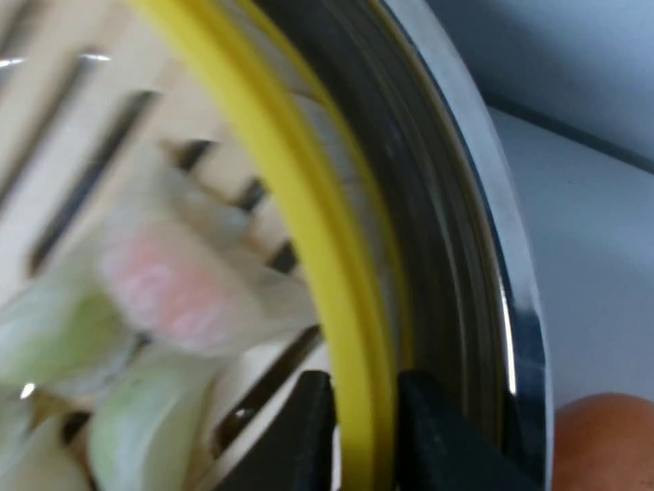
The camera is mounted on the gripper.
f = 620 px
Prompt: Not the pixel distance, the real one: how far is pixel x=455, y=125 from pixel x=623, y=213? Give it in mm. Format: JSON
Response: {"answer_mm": 93}

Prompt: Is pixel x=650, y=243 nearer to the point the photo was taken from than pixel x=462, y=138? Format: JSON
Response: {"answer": false}

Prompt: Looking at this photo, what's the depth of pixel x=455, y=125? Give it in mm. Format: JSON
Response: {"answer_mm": 117}

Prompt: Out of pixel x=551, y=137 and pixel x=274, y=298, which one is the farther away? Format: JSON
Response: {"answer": "pixel x=551, y=137"}

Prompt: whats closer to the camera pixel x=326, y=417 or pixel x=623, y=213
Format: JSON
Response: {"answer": "pixel x=326, y=417"}

